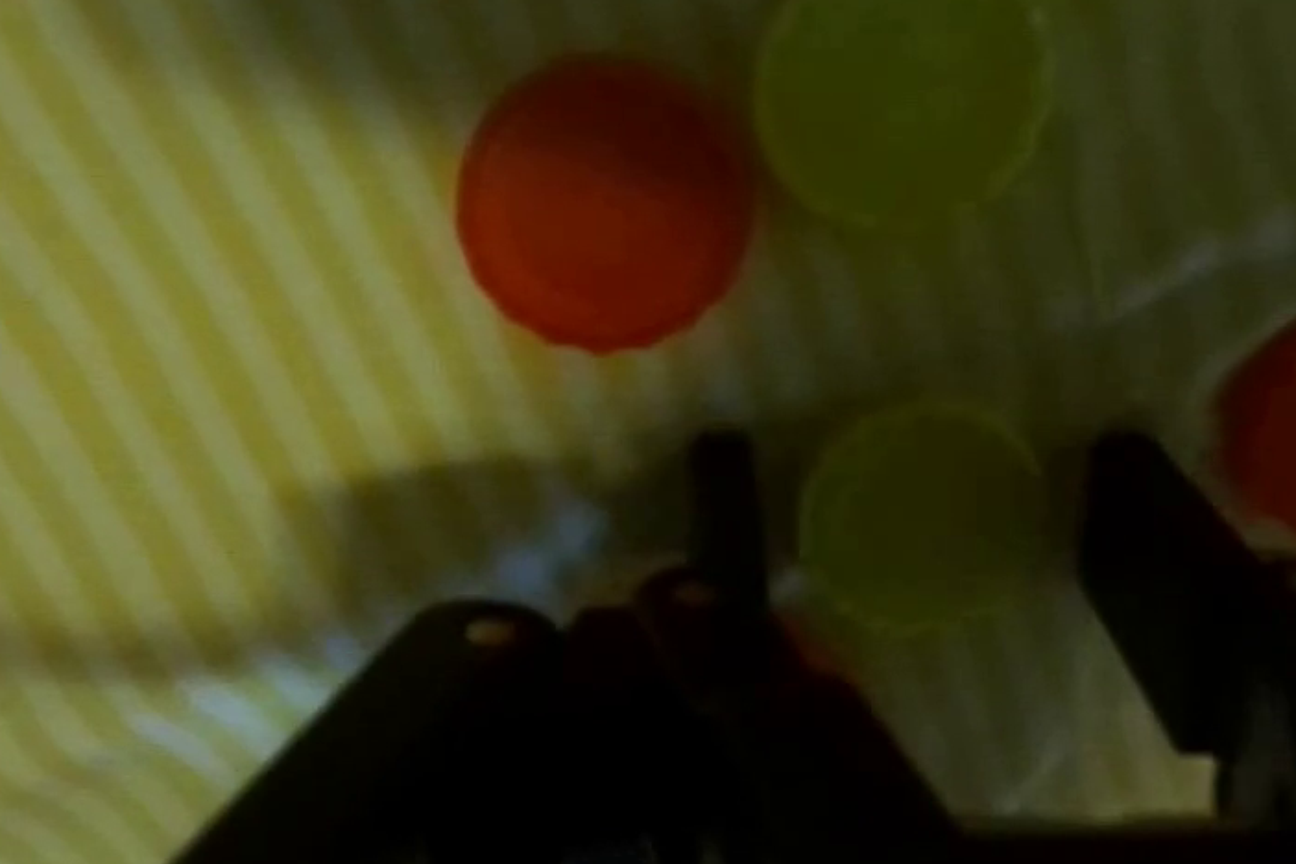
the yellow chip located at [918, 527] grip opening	3 cm
